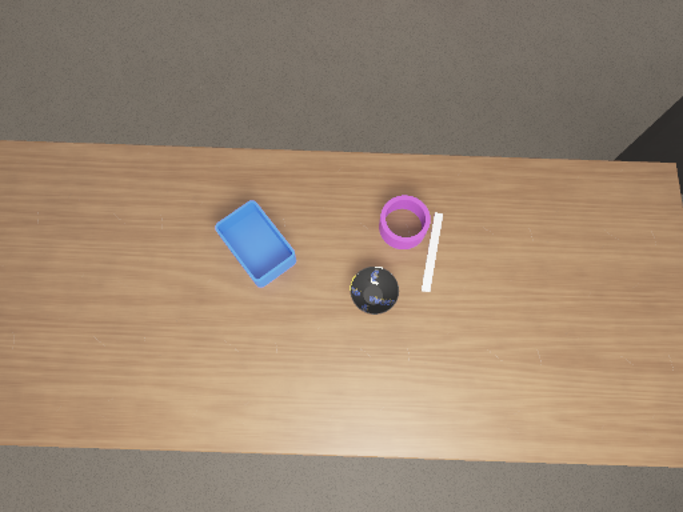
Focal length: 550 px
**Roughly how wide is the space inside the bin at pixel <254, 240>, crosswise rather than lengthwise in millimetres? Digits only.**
83

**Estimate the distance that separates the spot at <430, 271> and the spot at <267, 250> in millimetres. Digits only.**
315

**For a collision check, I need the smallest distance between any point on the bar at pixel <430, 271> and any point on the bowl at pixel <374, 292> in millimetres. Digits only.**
55

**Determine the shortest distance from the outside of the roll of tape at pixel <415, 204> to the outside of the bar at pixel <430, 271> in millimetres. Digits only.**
11

